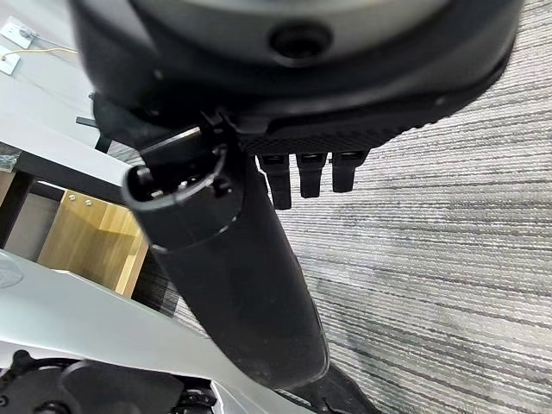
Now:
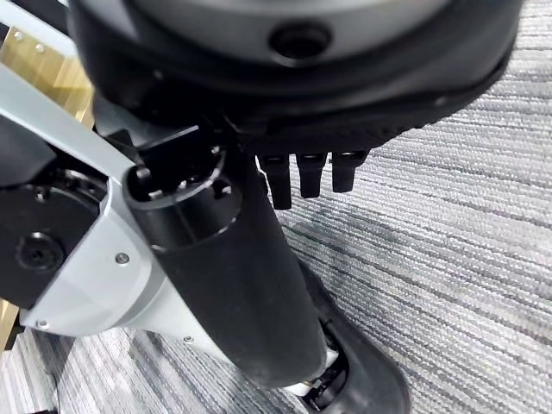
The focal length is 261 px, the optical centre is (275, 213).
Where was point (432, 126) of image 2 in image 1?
[411, 246]
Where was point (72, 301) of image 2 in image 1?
out of view
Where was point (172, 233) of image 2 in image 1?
on the gripper
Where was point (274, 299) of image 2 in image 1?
on the gripper
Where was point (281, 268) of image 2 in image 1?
on the gripper
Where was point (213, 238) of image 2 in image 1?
on the gripper
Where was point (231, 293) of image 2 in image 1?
on the gripper
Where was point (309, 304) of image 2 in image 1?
on the gripper
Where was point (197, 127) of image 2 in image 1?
on the gripper
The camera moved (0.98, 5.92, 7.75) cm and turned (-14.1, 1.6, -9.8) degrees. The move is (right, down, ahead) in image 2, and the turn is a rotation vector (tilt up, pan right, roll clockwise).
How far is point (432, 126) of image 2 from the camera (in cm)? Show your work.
Same point in image 1: (411, 246)
Lens distortion: small
With the camera's turn undone = (411, 246) rotated by (14.1, -1.6, 9.8) degrees = (398, 203)
Disparity in y = 203 − 126 = 77 px
Pixels from centre = 203 − 213 = -10 px
Depth = (focal length × move down − pixels from centre × move ahead) / disparity = (261 × 5.92 − (-10) × 7.75) / 77 = (1545.12 − (-77.5)) / 77 = 1622.62 / 77 = 21.1 cm
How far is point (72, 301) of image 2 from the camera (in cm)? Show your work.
Same point in image 1: out of view, so can't triangulate
Depth by eye ≈ 9.3 cm
